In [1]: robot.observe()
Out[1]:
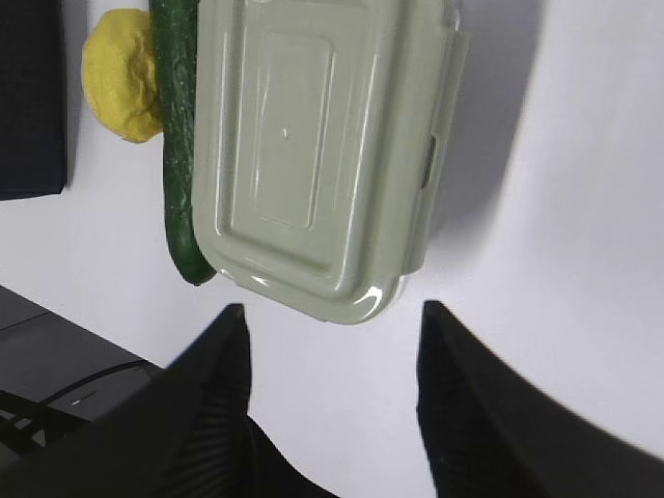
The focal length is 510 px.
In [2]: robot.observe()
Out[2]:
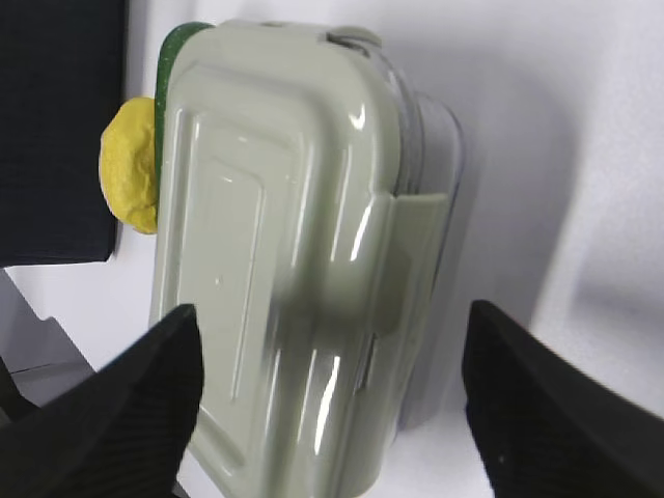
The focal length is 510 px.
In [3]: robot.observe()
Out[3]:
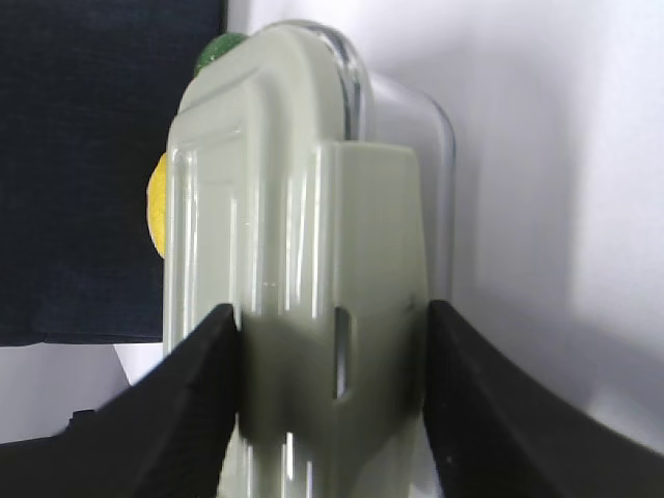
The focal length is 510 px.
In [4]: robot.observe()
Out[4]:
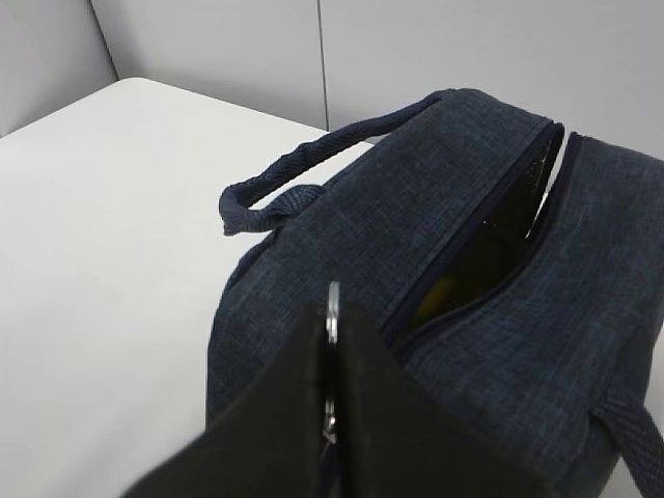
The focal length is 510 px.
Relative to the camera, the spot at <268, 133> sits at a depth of 64.9cm.
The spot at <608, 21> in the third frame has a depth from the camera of 10.5cm.
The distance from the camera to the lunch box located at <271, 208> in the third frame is 10.3cm.
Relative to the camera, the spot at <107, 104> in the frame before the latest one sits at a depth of 26.5cm.
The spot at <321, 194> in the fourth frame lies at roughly 16.1cm from the camera.
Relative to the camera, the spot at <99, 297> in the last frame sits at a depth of 45.1cm.
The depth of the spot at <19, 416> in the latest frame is 36.8cm.
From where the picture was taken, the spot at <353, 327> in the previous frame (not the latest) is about 9.7cm away.
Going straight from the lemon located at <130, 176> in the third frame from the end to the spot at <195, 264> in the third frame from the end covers 10.3cm.
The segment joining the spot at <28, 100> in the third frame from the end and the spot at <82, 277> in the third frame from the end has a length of 18.0cm.
